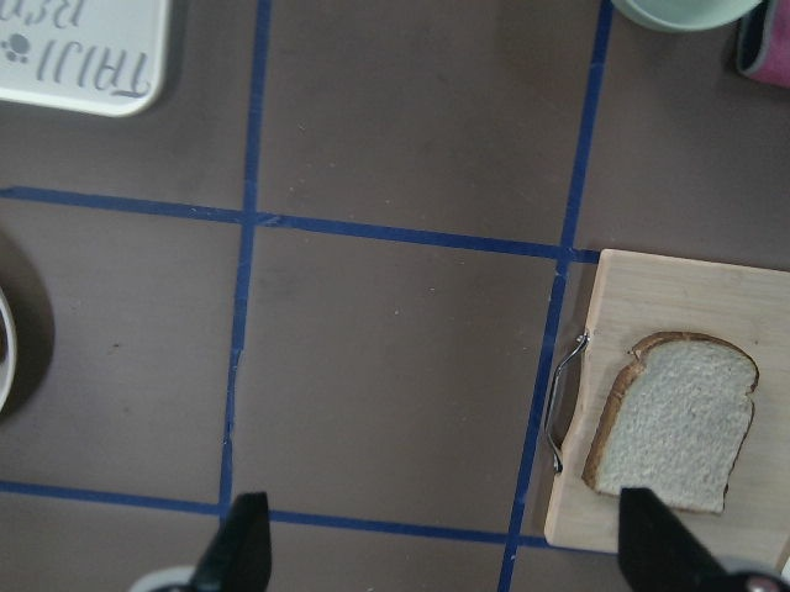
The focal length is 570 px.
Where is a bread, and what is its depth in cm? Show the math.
Position in the image: (675, 418)
Endpoints: (608, 399), (742, 441)
Size in pixels = √((742 − 608)² + (441 − 399)²) = 140 px
True size ≈ 10.5 cm
Depth = focal length × true size / size in pixels = 570 × 10.5 / 140 = 42.8 cm
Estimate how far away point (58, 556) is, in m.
0.466
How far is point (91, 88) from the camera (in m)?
0.398
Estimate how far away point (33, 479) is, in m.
0.455
